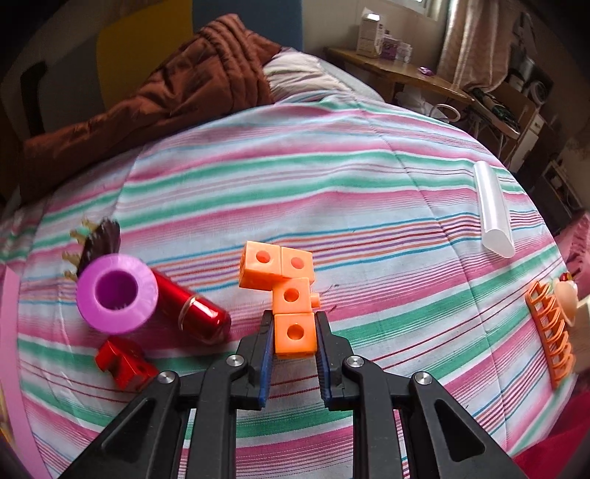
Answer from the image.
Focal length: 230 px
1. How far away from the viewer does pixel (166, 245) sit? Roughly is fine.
Along the camera's viewing axis, pixel (166, 245) is 17cm out.
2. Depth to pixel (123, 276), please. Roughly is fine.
Along the camera's viewing axis, pixel (123, 276) is 11cm out.
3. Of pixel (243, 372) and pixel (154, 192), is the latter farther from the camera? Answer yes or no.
yes
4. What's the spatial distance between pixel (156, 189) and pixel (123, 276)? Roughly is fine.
Pixel (156, 189) and pixel (123, 276) sit about 12cm from each other.
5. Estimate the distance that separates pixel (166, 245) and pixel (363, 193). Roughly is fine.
The distance of pixel (166, 245) from pixel (363, 193) is about 18cm.
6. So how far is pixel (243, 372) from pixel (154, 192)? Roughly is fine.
The Euclidean distance from pixel (243, 372) to pixel (154, 192) measures 21cm.
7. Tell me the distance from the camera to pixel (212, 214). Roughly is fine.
The scene depth at pixel (212, 214) is 18cm.
